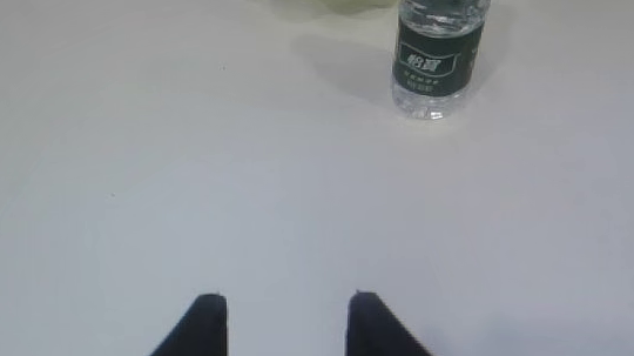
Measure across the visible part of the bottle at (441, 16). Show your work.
Real size ≈ 5.8 cm
Edges: (400, 5), (482, 27)
Apparent size = sqrt((482 - 400)^2 + (27 - 5)^2) = 85 px
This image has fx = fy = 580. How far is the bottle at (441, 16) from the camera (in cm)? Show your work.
Distance = focal length * real size / apparent size = 580 * 5.8 / 85 = 39.6 cm
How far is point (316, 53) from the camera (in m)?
0.515
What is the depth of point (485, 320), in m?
0.351
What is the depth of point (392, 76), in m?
0.456
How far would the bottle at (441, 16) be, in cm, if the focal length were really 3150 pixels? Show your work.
Distance = focal length * real size / apparent size = 3150 * 5.8 / 85 = 214.9 cm
